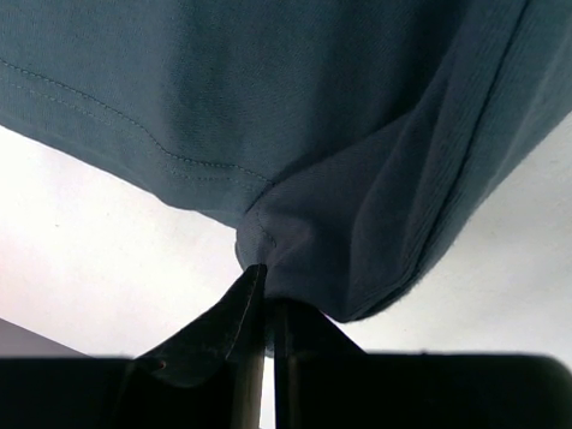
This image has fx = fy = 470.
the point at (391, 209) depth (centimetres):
11.8
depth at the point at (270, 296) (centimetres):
11.5
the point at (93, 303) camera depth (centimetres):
25.4
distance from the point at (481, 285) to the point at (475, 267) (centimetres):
1.0
